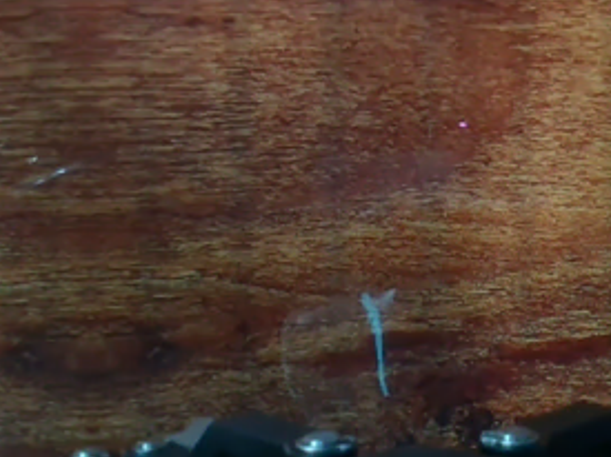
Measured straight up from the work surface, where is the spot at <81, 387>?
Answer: ~0.000 metres
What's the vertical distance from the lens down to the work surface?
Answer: ~0.417 metres
